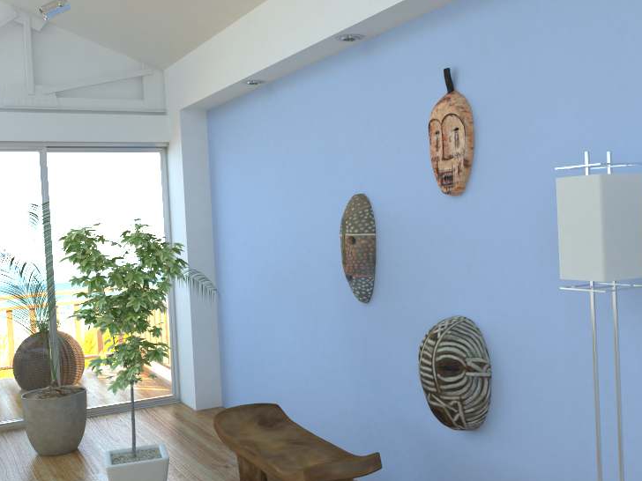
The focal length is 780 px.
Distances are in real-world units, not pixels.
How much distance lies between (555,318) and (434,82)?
1136 mm

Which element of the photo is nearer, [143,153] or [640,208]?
[640,208]

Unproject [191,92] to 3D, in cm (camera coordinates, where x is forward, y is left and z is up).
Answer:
(547, 89, 103)

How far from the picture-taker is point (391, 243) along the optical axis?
11.8ft

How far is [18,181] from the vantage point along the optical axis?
5.61 m

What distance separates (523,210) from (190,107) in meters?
3.43

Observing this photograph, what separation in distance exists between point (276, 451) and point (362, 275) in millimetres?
976

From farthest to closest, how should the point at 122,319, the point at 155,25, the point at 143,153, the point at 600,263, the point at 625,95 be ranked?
the point at 143,153, the point at 155,25, the point at 122,319, the point at 625,95, the point at 600,263

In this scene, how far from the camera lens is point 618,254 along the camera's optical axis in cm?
215

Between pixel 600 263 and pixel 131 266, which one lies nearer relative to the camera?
pixel 600 263

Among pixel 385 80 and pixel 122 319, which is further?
pixel 122 319

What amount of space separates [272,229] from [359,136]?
1215 millimetres

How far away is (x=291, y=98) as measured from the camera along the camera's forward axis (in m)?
4.49

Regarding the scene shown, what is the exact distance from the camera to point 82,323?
5.86m

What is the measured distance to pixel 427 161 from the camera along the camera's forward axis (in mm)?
3306

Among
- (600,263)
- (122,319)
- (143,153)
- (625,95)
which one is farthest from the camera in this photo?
(143,153)

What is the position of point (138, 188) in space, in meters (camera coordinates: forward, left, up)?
(6.04, 1.38, 0.40)

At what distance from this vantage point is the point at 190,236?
578 centimetres

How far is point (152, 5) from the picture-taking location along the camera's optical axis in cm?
480

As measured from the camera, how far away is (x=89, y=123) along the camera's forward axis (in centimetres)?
576

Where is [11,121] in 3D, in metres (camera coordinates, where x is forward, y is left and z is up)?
(5.53, 2.13, 0.82)

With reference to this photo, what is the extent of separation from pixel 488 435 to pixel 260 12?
258 cm

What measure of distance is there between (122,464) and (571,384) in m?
2.23
